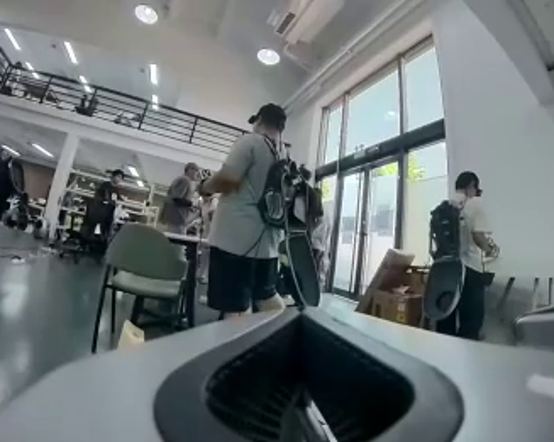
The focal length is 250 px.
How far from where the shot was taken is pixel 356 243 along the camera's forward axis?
176.36 inches

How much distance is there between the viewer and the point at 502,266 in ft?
6.374

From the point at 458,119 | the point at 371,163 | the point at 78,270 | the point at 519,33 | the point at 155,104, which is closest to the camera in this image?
the point at 519,33

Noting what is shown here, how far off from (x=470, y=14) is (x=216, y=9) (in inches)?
230.73

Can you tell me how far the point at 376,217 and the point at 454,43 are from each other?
9.924ft

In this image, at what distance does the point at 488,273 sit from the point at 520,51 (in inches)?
70.26

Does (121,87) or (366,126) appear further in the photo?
(121,87)

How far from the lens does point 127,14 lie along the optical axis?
505.3cm

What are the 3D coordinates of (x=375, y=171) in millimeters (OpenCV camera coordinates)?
(1781, -873, 4348)

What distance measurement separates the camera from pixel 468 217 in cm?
164.4

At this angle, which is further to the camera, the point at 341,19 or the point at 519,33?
the point at 341,19

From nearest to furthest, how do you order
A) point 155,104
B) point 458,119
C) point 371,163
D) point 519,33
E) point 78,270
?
point 519,33 < point 458,119 < point 78,270 < point 371,163 < point 155,104

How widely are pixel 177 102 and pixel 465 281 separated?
7.025m

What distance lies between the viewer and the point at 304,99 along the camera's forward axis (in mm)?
6569

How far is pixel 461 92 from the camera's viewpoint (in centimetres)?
250.8

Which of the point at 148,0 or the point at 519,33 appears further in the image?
the point at 148,0

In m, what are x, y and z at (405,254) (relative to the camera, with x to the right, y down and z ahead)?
(1.403, 0.403, 2.612)

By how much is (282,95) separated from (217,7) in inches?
123.48

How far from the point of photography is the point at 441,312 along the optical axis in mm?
1623

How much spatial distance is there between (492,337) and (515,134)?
6.703 ft

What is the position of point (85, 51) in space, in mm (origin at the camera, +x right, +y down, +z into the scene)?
(-5255, -4277, 5103)

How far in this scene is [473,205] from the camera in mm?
1681

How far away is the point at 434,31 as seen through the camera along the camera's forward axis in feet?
9.530
